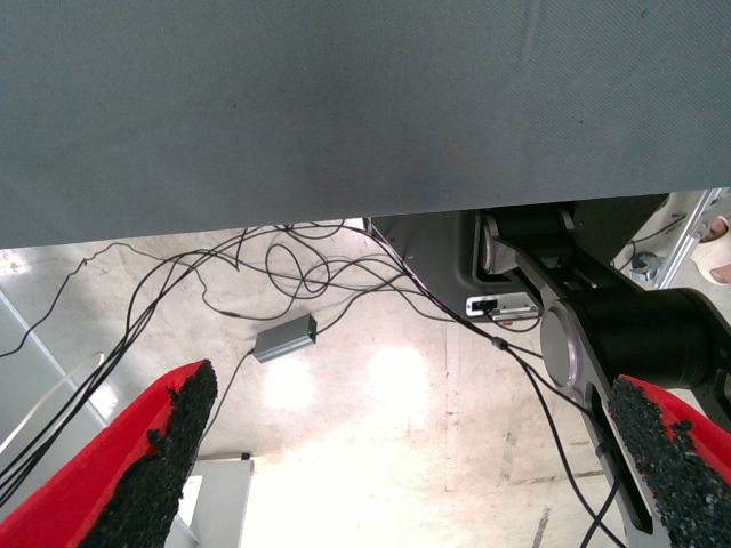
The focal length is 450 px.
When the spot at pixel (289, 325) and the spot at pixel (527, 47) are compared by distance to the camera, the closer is the spot at pixel (527, 47).
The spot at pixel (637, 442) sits 9 centimeters from the camera.
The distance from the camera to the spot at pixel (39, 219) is 22 centimeters.
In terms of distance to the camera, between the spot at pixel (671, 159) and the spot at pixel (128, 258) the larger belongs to the spot at pixel (128, 258).
